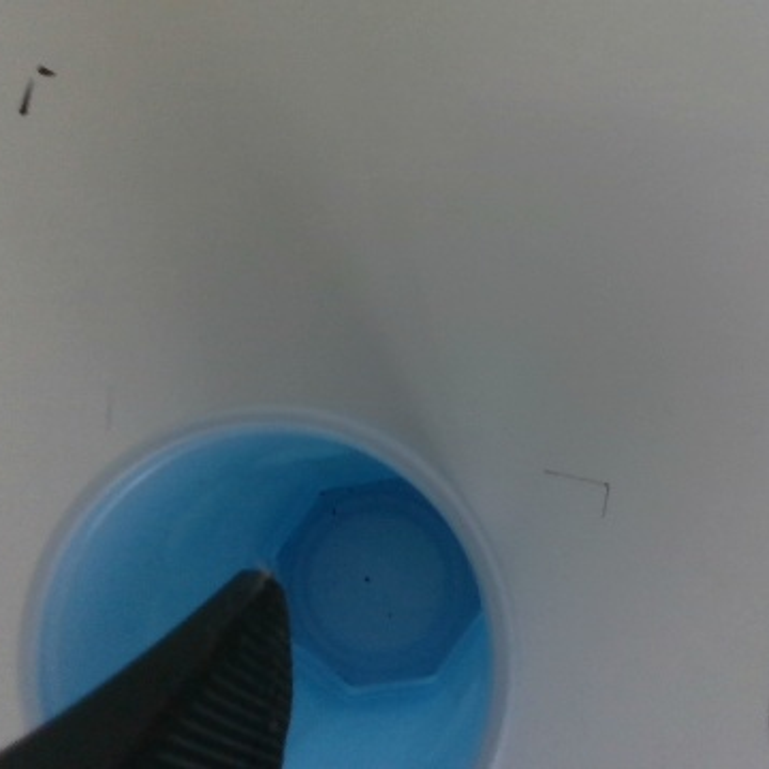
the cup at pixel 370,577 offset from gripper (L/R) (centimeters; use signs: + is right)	-3.1
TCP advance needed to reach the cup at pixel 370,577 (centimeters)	8.4
